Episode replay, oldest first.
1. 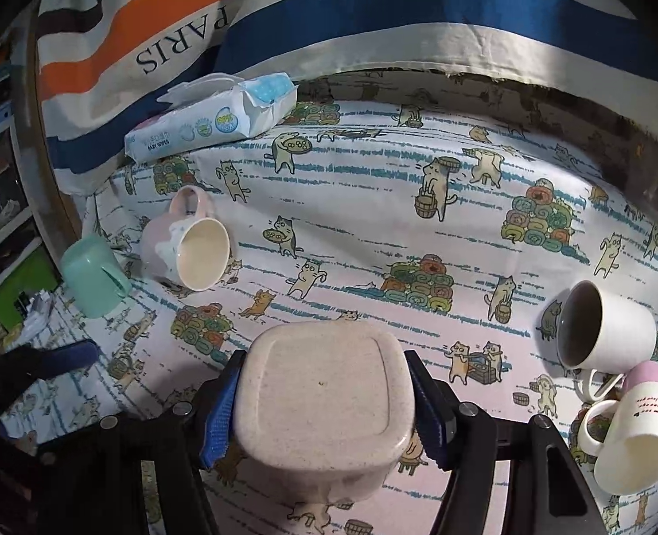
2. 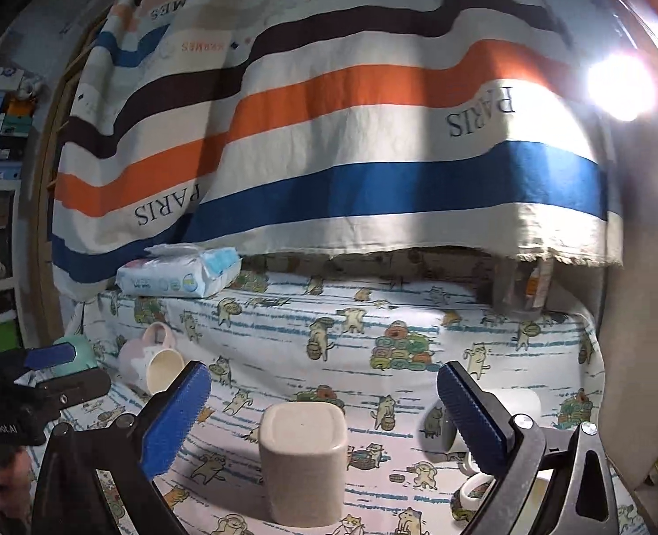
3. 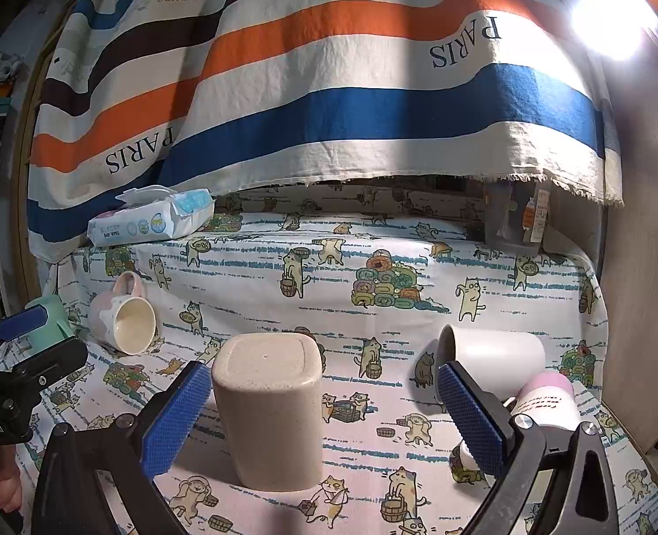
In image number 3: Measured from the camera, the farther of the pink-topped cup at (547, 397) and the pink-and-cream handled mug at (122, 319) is the pink-and-cream handled mug.
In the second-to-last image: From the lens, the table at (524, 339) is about 27 cm away.
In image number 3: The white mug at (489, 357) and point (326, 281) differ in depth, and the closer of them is the white mug at (489, 357).
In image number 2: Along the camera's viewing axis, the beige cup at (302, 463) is 15 cm out.
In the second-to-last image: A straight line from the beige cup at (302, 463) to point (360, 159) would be 31 cm long.
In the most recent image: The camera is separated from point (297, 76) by 28 cm.
